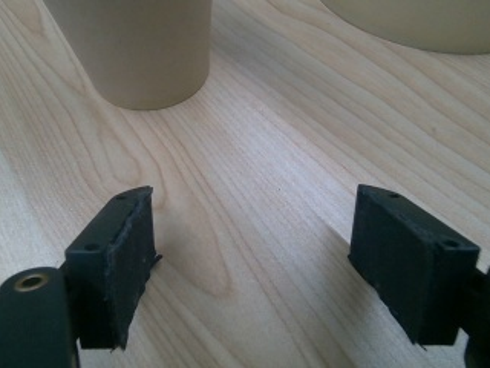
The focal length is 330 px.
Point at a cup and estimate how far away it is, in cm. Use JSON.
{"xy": [138, 40], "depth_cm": 10.8}
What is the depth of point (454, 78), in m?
0.146
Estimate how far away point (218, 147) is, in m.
0.128
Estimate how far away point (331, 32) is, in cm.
16.3
